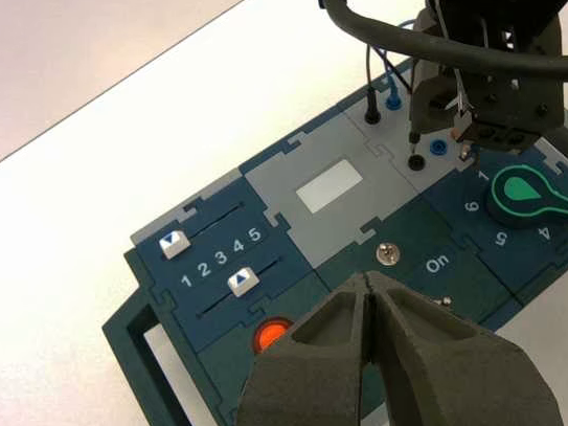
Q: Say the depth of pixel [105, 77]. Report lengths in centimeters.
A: 51cm
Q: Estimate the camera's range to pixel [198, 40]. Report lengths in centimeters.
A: 53cm
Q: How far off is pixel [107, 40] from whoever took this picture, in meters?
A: 0.53m
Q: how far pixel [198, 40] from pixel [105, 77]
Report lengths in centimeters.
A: 11cm
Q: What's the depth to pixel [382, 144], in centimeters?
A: 36cm
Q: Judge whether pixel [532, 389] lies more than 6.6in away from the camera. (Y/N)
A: N
